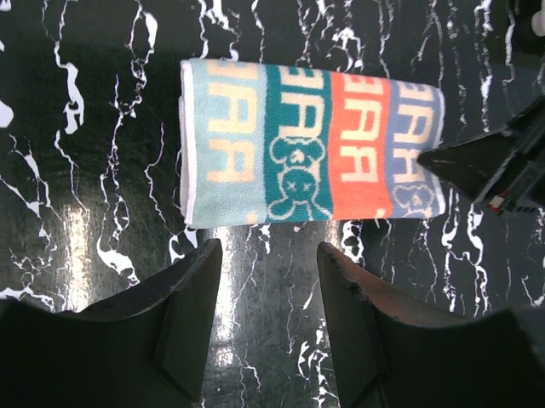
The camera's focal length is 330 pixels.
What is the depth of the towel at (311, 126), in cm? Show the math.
Physical size: about 13.0 cm
Edges: (311, 69), (312, 219)
Size in the image = sqrt((312 - 311)^2 + (219 - 69)^2) = 150 px
Depth = focal length * physical size / size in the image = 330 * 13.0 / 150 = 28.6 cm
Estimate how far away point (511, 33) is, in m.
0.397
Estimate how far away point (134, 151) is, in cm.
26.5
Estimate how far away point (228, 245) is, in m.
0.294
